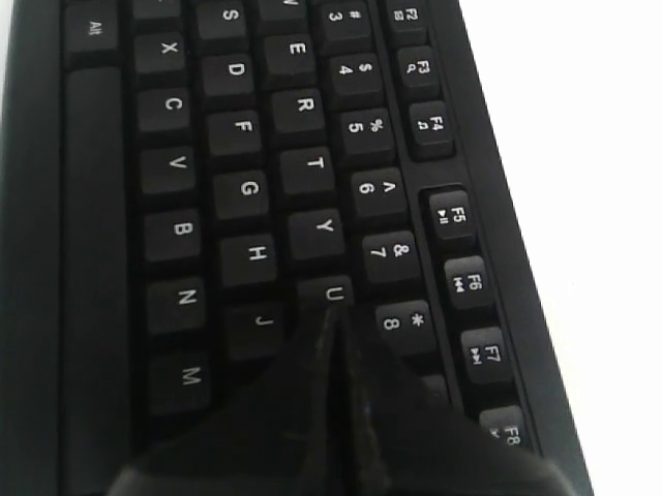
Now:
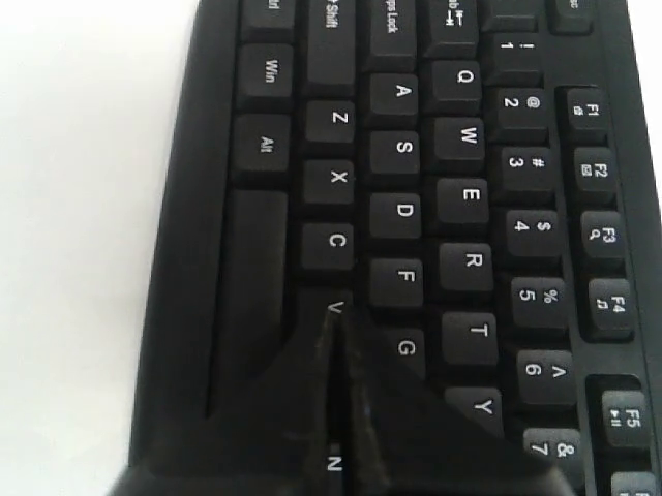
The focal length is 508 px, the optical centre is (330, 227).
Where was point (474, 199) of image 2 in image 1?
[300, 53]
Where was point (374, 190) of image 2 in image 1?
[207, 57]
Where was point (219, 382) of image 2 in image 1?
[69, 246]
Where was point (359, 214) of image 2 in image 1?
[194, 80]
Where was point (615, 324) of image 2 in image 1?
[436, 139]
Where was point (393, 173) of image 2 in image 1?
[222, 38]
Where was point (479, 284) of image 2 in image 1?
[312, 124]
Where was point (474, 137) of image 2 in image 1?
[295, 0]
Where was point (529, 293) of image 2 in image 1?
[357, 125]
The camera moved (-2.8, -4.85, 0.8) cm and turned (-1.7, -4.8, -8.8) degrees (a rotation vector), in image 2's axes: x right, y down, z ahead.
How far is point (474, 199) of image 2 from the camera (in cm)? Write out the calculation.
Match in image 1: (300, 53)
Lens distortion: small
With the camera's turn undone = (300, 53) rotated by (1.7, 4.8, 8.8) degrees = (371, 37)
Parallax in y = 37 - 199 = -162 px
Pixels from centre = 37 - 227 = -190 px
Depth = (focal length * move down - pixels from centre * move ahead) / parallax = (508 * (-4.85) - (-190) * 0.8) / (-162) = (-2463.8 - (-152)) / (-162) = -2311.8 / (-162) = 14.3 cm
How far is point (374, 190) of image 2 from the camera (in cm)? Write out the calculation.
Match in image 1: (207, 57)
Lens distortion: small
With the camera's turn undone = (207, 57) rotated by (1.7, 4.8, 8.8) degrees = (278, 29)
Parallax in y = 29 - 190 = -161 px
Pixels from centre = 29 - 227 = -198 px
Depth = (focal length * move down - pixels from centre * move ahead) / parallax = (508 * (-4.85) - (-198) * 0.8) / (-161) = (-2463.8 - (-158.4)) / (-161) = -2305.4 / (-161) = 14.3 cm
